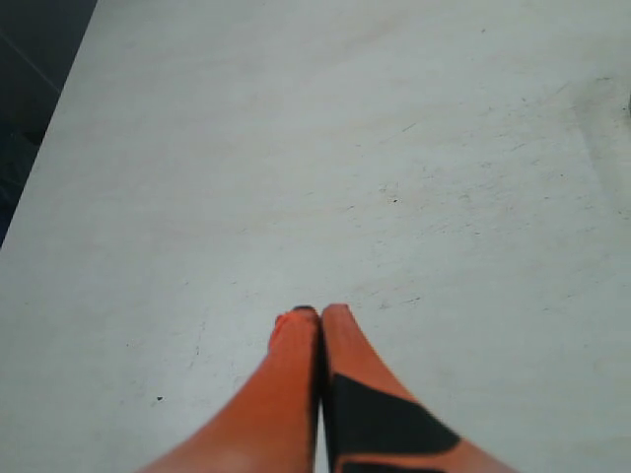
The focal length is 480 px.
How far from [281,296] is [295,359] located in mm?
304

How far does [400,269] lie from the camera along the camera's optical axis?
376 millimetres

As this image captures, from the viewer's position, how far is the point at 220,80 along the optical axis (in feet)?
1.796

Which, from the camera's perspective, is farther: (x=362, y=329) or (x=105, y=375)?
(x=105, y=375)

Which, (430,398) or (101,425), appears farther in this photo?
(101,425)

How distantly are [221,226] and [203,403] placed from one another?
15.2 centimetres

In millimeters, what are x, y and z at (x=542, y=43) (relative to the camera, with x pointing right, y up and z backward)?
(212, 158, -455)

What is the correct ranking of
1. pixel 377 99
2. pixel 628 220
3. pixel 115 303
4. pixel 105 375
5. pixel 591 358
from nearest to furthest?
1. pixel 591 358
2. pixel 628 220
3. pixel 105 375
4. pixel 115 303
5. pixel 377 99

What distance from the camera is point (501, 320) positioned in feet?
1.108

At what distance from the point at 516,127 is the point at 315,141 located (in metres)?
0.178

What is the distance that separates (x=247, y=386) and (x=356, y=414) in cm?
1.9

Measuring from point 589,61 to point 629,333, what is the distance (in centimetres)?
24.5

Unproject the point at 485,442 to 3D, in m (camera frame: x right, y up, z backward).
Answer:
(0.106, -0.142, -0.303)

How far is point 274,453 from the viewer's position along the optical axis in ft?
0.202

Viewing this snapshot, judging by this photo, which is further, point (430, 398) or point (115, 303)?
point (115, 303)

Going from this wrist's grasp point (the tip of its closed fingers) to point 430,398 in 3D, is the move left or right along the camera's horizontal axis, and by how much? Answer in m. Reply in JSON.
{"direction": "right", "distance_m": 0.075}

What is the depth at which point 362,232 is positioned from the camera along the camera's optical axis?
401 millimetres

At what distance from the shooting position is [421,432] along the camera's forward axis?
67mm

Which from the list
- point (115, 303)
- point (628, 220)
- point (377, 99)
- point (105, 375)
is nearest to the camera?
point (628, 220)

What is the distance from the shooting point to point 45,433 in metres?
0.380

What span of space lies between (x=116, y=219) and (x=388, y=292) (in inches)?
10.95

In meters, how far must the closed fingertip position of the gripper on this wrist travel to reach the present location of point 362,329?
0.248

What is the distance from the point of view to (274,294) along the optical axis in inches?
15.45

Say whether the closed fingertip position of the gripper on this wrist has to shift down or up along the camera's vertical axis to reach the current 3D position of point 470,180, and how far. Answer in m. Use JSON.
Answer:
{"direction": "up", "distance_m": 0.059}

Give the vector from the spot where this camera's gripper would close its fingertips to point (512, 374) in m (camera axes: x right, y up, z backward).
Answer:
(0.127, -0.073, -0.199)

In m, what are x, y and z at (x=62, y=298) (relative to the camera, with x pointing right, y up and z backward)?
(-0.228, -0.076, -0.444)

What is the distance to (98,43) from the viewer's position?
64.9cm
